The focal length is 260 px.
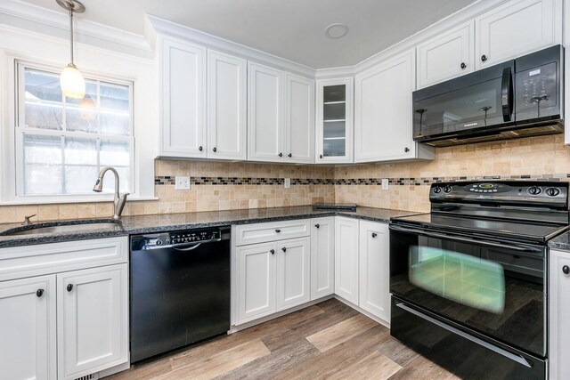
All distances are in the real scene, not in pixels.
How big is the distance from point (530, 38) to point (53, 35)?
123 inches

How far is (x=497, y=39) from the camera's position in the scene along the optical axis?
164 cm

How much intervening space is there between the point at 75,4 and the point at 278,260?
2.31 metres

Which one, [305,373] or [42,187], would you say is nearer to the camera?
[305,373]

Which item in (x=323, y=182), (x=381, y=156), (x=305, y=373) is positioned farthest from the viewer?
(x=323, y=182)

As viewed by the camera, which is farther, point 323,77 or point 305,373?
point 323,77

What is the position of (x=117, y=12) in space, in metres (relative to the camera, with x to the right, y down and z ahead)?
(-1.18, -1.25, 1.82)

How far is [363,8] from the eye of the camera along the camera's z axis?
1.76 meters

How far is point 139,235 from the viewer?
5.24 feet

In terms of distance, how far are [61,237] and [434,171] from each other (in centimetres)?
270

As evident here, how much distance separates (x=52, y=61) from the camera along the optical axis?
1.88 m

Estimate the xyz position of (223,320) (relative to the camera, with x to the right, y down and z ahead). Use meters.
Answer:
(-0.46, 0.97, 1.92)

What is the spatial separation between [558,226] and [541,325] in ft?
1.99

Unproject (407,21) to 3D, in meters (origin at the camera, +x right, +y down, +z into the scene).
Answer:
(0.90, -1.24, 1.90)

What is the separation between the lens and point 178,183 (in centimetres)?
231

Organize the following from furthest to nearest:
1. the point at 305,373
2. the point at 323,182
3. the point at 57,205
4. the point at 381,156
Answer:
the point at 323,182 > the point at 381,156 > the point at 57,205 > the point at 305,373

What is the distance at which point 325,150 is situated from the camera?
8.88 ft

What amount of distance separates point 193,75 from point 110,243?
1.38 meters

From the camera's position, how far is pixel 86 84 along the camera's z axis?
6.71 ft

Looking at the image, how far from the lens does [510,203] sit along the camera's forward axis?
1688 mm

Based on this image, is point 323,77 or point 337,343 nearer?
point 337,343

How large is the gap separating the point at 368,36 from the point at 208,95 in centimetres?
138

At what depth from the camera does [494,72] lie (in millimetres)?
1595
